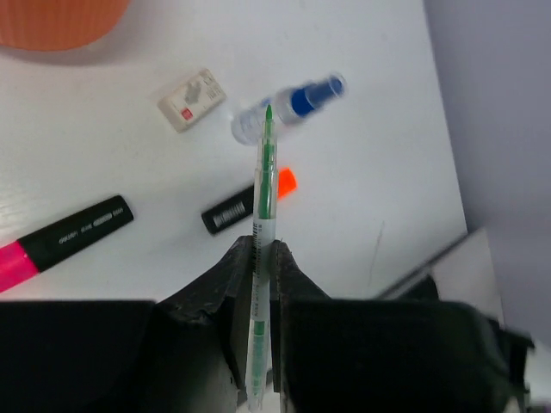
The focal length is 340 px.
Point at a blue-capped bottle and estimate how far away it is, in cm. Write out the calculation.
Pixel: (287, 108)
Edges: (280, 91), (297, 124)
Span in the image = √((297 - 280)² + (124 - 91)²) = 37 px
True span ≈ 2.9 cm
Depth = focal length × true span / span in the image = 340 × 2.9 / 37 = 26.6 cm
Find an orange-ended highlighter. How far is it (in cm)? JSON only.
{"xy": [246, 207], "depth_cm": 31.9}
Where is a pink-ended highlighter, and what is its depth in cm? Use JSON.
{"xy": [65, 242], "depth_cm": 23.4}
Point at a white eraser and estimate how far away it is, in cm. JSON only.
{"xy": [191, 99], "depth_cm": 29.0}
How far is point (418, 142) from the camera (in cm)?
51.3
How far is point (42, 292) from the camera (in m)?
0.237
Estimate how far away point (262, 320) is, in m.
0.041
